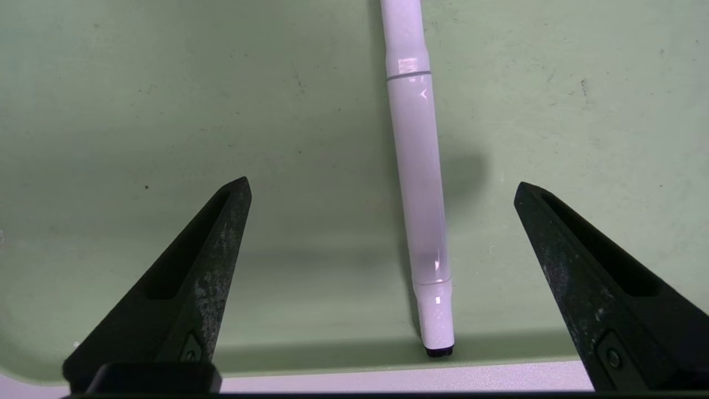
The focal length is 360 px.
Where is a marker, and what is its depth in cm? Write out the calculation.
Pixel: (418, 183)
Opposite edges: (399, 179), (441, 175)
Size in the image = √((441 − 399)² + (179 − 175)²) = 42 px
True size ≈ 1.6 cm
Distance = focal length × true size / size in the image = 360 × 1.6 / 42 = 13.7 cm
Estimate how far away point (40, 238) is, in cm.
15.8
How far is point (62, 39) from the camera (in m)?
0.138
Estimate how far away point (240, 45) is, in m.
0.138
